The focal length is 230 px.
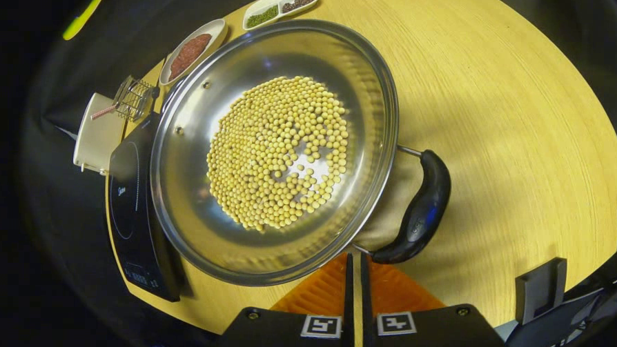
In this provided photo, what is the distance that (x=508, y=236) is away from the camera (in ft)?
0.398

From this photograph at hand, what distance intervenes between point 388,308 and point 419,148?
0.495ft

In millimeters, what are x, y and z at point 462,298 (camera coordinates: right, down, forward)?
(124, 127, 127)

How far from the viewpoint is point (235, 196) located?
0.218m

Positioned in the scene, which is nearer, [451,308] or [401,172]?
[451,308]

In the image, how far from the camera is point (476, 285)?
0.409ft

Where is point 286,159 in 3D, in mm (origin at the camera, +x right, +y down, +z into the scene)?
(-20, -15, 204)

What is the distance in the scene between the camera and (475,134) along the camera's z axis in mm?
153

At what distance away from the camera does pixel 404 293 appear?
0.083m

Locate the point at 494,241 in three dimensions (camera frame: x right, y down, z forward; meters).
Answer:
(0.149, 0.069, 0.127)

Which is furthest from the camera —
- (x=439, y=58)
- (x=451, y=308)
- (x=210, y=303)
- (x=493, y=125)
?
(x=210, y=303)

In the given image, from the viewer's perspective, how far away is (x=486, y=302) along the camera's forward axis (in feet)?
0.376

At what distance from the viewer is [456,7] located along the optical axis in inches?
7.12

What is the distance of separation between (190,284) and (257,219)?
21.1 centimetres

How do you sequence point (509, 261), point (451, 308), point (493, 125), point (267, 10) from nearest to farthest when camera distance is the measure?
point (451, 308), point (509, 261), point (493, 125), point (267, 10)

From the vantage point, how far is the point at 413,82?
0.190 m

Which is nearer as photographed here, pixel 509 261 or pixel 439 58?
pixel 509 261

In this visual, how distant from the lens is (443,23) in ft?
0.612

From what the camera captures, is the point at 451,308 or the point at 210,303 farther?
the point at 210,303

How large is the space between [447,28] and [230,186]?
341 mm

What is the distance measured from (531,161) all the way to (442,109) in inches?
4.20

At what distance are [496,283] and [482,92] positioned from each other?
0.210m

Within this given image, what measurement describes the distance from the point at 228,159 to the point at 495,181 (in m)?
0.262
